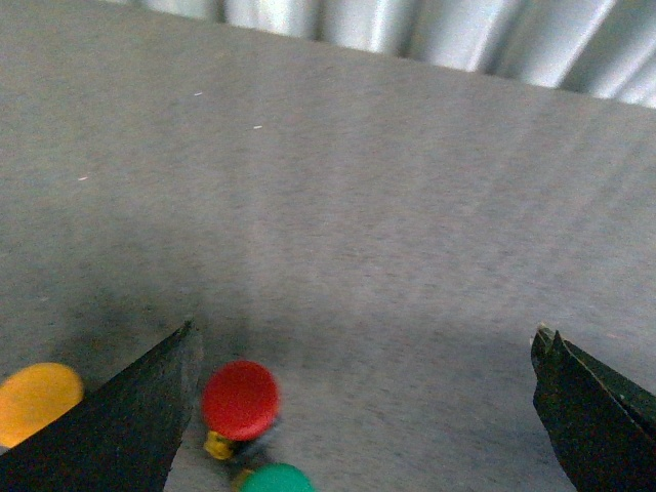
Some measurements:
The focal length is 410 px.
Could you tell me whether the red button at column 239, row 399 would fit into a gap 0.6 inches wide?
No
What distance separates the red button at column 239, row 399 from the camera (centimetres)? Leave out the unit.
19.5
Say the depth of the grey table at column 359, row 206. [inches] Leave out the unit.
15.1
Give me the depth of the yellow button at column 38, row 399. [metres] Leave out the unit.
0.186
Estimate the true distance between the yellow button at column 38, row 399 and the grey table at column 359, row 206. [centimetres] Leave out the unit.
27.8
